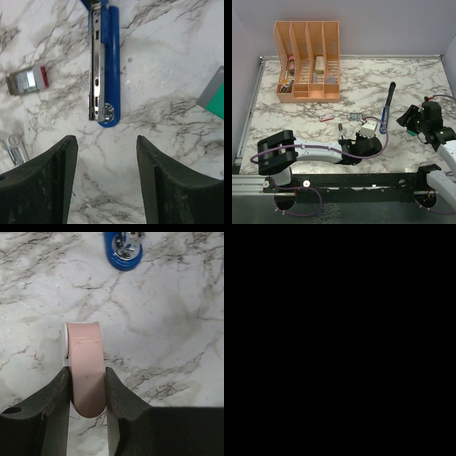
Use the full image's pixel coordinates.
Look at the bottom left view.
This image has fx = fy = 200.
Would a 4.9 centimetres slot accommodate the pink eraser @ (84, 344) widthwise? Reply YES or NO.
YES

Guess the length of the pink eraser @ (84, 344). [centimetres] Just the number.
6.4

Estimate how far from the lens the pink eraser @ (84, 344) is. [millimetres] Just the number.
134

